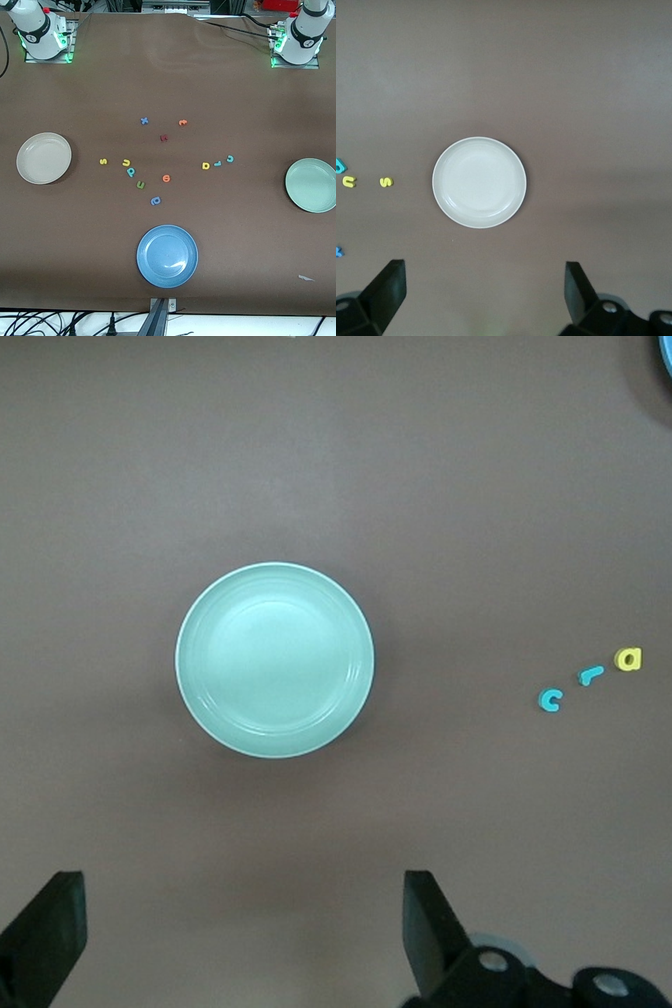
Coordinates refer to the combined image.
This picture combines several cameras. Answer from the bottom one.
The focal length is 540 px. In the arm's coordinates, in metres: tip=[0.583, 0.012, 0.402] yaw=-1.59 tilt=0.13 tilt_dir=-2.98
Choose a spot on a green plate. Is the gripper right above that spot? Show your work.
Green plate: pixel (276, 660)
Going straight down, the gripper lands at: (260, 653)
Gap right in the picture ≈ 0.017 m
Gap up in the picture ≈ -0.008 m
Picture right, in the arm's axes = (cos(yaw), sin(yaw)) = (cos(-1.59), sin(-1.59)) = (-0.019, -1.000)
Picture up, in the arm's axes = (-sin(yaw), cos(yaw)) = (1.000, -0.019)
Move = gap right × picture right + gap up × picture up = 0.017 × (-0.019, -1.000) + (-0.008) × (1.000, -0.019) = (-0.008, -0.017) m
New position = tip + move = (0.583, 0.012) + (-0.008, -0.017) = (0.575, -0.005) m
Length of the move = √((-0.008)² + (-0.017)²) = 0.019 m
Lined up (within 0.02 m)? 0.019 < 0.02, so yes
